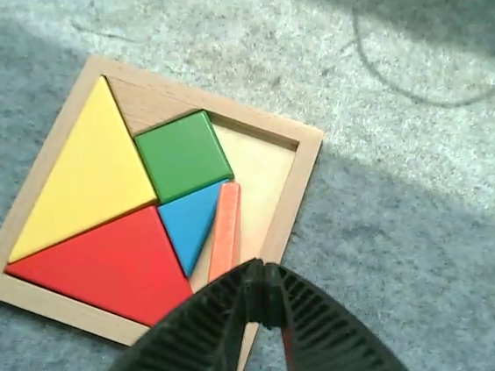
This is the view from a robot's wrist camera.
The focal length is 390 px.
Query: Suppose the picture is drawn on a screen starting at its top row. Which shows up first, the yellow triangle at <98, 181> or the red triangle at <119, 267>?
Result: the yellow triangle
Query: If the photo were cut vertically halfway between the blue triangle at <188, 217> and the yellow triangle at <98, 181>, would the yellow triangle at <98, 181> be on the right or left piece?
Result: left
